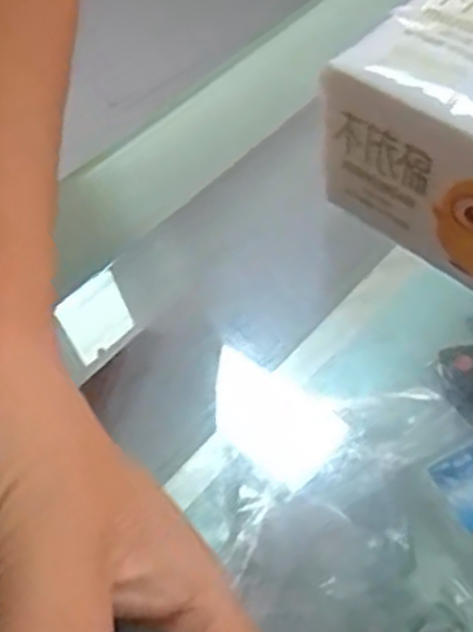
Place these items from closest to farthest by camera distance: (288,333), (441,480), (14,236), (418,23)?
(14,236) < (418,23) < (441,480) < (288,333)

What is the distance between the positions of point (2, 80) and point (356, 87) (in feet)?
0.373

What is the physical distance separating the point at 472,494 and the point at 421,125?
347mm

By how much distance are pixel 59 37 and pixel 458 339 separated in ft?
1.590

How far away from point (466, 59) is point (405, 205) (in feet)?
0.181

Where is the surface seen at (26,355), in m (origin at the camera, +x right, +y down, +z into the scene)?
(-0.046, 0.008, 0.200)

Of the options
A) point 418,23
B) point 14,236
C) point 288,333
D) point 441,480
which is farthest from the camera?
point 288,333

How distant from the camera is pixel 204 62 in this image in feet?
7.747

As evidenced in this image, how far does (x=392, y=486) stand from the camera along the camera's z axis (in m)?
0.604

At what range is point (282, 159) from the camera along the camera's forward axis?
2.463 ft

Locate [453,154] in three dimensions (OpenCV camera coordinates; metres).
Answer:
(0.070, -0.052, 0.275)

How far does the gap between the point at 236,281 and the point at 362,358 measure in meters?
0.148

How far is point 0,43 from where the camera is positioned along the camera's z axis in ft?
0.841

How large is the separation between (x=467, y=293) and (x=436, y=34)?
1.326ft

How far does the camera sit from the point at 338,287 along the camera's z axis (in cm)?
74.9

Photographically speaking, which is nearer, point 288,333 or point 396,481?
point 396,481

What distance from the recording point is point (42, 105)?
0.258m

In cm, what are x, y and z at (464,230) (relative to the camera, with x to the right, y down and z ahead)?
(7.9, -3.0, 29.6)

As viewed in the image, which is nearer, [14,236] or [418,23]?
[14,236]

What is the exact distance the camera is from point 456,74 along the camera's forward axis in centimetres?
28.3

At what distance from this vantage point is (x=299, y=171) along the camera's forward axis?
751mm

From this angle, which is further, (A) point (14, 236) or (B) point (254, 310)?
(B) point (254, 310)

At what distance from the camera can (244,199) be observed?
793 millimetres
